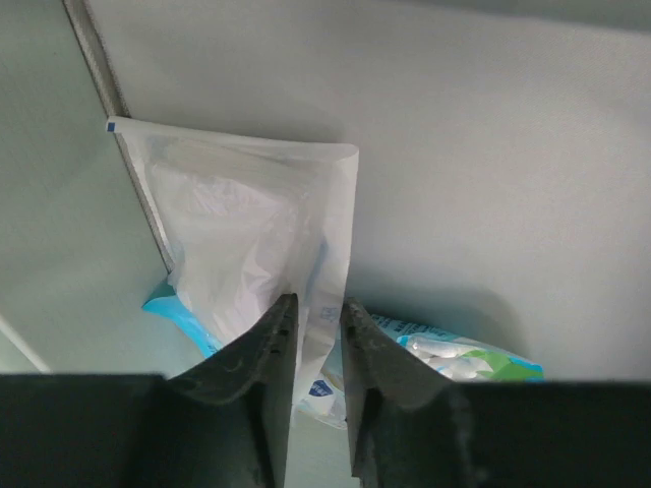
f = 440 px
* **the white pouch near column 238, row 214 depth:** 0.144m
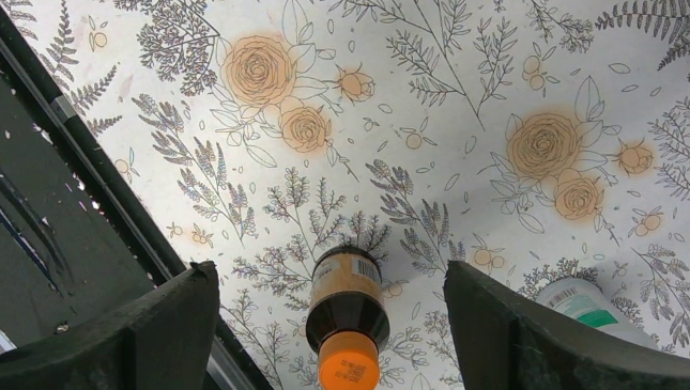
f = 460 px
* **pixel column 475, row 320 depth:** 0.118m
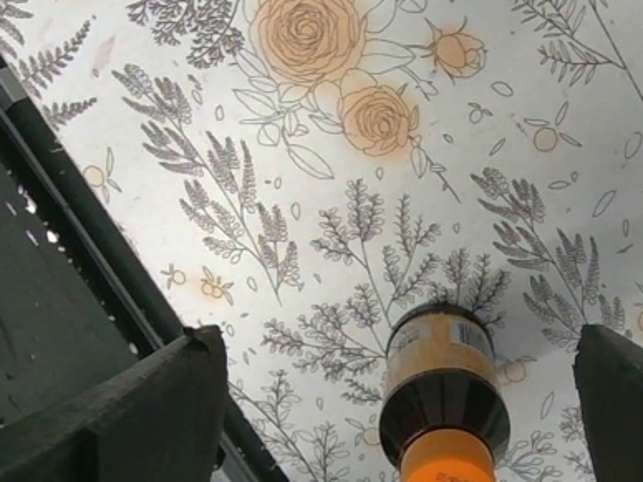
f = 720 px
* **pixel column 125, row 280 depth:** 0.312m
